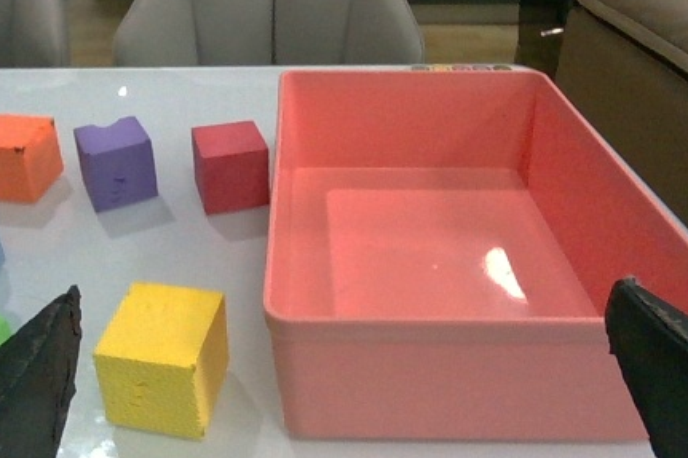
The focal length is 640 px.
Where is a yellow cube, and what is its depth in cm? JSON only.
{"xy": [163, 347], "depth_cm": 35.3}
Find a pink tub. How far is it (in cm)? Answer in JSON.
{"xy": [458, 224], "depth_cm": 55.5}
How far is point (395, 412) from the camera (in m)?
0.35
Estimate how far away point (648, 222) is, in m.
0.40
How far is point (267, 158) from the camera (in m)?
0.56
